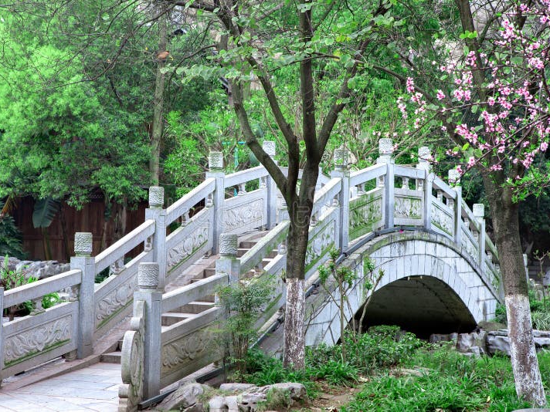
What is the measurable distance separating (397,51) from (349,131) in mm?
9603

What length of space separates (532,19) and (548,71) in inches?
421

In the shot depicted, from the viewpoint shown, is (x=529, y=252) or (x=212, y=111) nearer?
(x=212, y=111)

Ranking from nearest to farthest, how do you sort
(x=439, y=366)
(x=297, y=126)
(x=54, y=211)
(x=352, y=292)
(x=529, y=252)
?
1. (x=439, y=366)
2. (x=352, y=292)
3. (x=297, y=126)
4. (x=54, y=211)
5. (x=529, y=252)

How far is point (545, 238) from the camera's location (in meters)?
26.8

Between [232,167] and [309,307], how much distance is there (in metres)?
8.15

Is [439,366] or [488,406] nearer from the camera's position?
[488,406]

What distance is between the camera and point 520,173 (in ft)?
22.5

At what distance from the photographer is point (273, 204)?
12.8 m

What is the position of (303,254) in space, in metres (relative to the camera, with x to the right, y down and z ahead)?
(0.34, 0.58, 7.94)

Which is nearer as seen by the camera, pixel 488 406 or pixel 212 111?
pixel 488 406

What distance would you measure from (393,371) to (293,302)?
1535 millimetres

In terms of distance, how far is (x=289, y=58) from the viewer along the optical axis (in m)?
6.27

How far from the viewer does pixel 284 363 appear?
7.89 m

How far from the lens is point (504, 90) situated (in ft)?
18.5

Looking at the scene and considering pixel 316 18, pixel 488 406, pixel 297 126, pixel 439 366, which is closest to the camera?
pixel 488 406

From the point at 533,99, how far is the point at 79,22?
5.72 metres

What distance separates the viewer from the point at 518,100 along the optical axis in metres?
6.85

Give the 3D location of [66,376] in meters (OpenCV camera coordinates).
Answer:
(-2.56, 2.10, 8.22)

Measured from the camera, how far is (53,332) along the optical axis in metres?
8.43

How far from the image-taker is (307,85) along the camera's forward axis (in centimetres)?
759

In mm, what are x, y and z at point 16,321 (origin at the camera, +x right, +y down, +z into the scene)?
(-3048, 1362, 7898)

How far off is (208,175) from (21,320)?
4.44m
